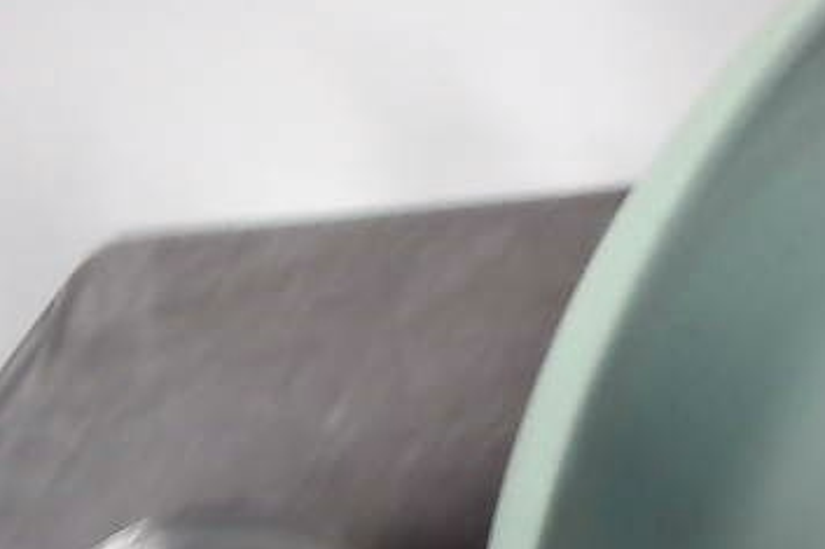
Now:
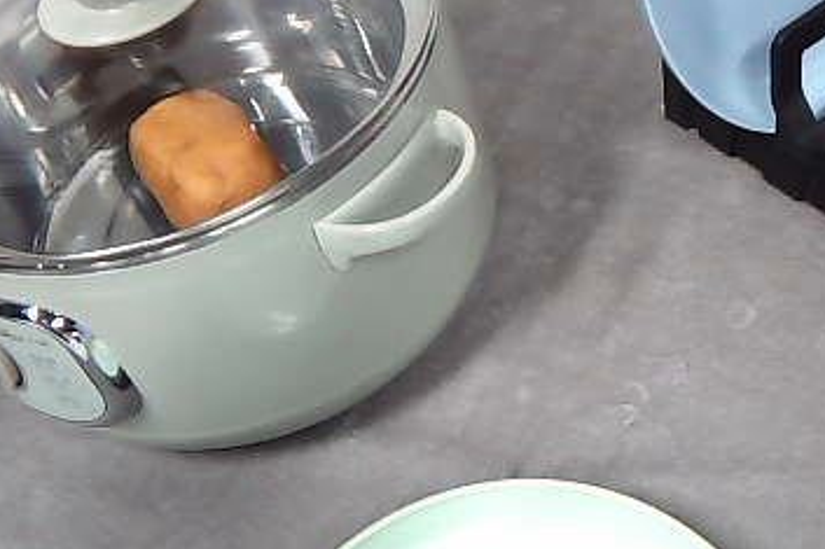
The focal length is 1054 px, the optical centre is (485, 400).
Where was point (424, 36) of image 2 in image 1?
out of view
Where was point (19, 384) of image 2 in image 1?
out of view
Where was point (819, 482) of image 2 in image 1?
out of view
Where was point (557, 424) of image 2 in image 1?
out of view
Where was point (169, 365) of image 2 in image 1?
out of view
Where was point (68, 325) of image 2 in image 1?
out of view
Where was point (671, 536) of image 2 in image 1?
out of view
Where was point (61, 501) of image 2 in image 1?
out of view
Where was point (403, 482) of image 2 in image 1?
out of view
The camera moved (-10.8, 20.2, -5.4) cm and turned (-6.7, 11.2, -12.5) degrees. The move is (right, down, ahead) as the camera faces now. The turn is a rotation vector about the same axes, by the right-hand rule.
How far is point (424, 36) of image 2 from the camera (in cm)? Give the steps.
Same point in image 1: out of view, so can't triangulate
Depth ≈ 41.2 cm
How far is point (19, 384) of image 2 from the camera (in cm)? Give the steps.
Same point in image 1: out of view, so can't triangulate
Depth ≈ 43.1 cm
